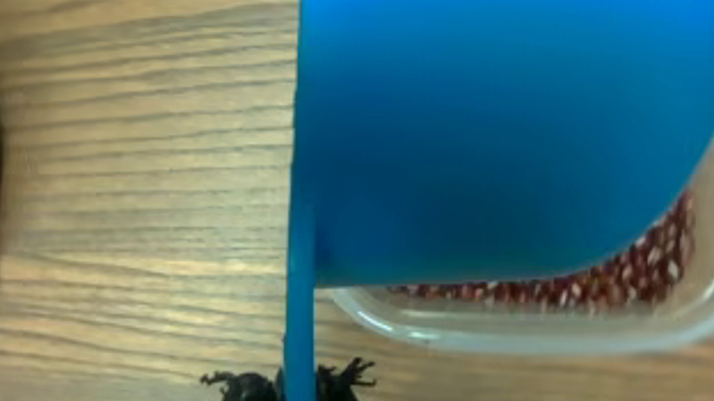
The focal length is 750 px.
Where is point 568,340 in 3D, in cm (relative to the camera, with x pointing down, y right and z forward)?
(5.0, 7.7, 28.1)

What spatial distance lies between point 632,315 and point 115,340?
216 millimetres

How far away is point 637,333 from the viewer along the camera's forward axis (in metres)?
0.279

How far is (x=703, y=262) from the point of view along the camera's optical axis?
28.1 cm

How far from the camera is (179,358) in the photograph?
331 millimetres

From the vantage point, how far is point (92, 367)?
0.330 metres

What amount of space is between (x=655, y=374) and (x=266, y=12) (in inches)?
9.23

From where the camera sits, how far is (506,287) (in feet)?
0.963

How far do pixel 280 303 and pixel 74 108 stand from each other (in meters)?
0.129

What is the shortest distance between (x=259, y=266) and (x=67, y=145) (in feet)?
0.342

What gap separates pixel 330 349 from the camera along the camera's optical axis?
333mm

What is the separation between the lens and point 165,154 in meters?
0.332

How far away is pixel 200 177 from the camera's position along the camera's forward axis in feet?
1.091

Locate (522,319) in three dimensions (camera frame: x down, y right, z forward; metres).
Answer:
(0.044, 0.062, 0.290)

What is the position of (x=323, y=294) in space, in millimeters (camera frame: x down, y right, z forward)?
(41, -15, 332)

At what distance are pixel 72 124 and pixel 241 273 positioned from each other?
10.3cm

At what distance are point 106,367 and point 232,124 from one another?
0.400 feet

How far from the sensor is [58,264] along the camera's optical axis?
0.330 m
